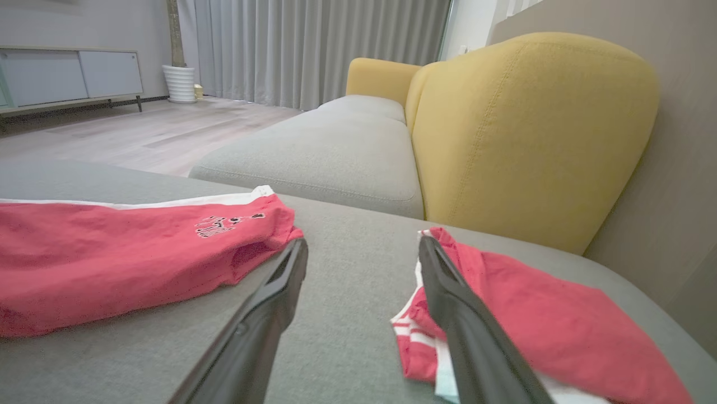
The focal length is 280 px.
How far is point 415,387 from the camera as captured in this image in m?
0.189

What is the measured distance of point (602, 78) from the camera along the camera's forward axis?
16.07 inches

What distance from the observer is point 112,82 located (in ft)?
6.961

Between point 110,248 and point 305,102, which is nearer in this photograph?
point 110,248

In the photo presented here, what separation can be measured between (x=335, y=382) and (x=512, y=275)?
181 millimetres

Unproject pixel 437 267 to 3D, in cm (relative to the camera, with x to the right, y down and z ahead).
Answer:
(2.6, 1.4, 9.0)

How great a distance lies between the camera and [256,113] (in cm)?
304.0

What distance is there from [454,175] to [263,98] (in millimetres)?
3827

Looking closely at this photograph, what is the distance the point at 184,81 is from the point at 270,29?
1.211m

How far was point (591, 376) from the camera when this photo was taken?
0.620 ft

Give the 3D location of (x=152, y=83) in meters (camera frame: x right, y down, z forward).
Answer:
(-2.207, -1.502, 2.869)

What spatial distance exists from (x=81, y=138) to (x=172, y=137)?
1.673 feet

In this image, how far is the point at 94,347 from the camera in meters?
0.183

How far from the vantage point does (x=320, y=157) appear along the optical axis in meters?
0.680

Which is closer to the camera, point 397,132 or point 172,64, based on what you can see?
point 397,132

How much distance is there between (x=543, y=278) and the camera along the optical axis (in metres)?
0.256

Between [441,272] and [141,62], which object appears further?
[141,62]
